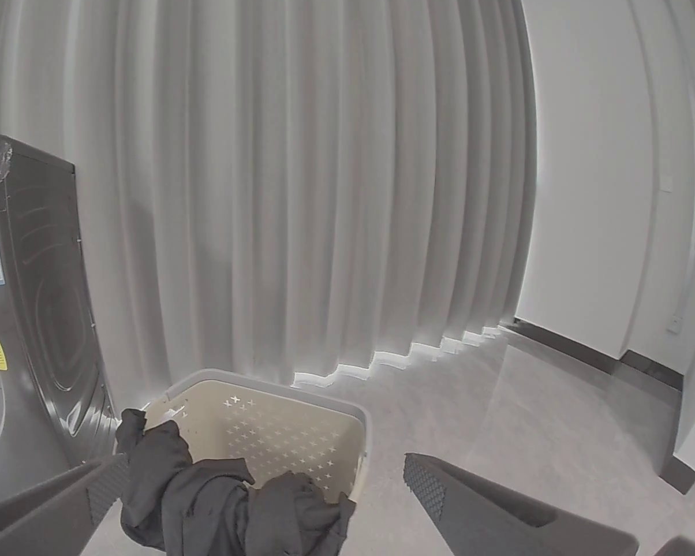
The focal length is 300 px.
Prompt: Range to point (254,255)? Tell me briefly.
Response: 96.8 centimeters or so.

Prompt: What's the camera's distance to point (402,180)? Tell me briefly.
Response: The camera is 122.2 centimeters from point (402,180).

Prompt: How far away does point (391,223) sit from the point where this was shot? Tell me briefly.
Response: Maybe 123.5 centimeters.

